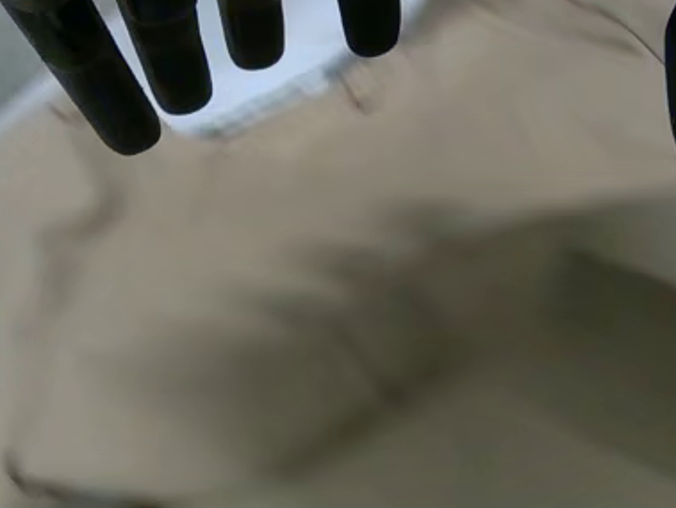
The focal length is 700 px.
**Question:** What's the depth of the surface at (x=445, y=25) in this frame? Report lengths in centimeters.
**Answer:** That's 41.8 centimeters.

**Question:** What's the depth of the surface at (x=450, y=259) in this frame? Report lengths in centimeters.
**Answer:** That's 30.0 centimeters.

**Question:** What's the depth of the surface at (x=473, y=378) in this frame? Report lengths in centimeters.
**Answer:** That's 26.2 centimeters.

**Question:** What's the depth of the surface at (x=455, y=246) in this frame? Report lengths in centimeters.
**Answer:** That's 30.2 centimeters.

**Question:** What's the depth of the surface at (x=357, y=102) in this frame? Report lengths in centimeters.
**Answer:** That's 40.7 centimeters.

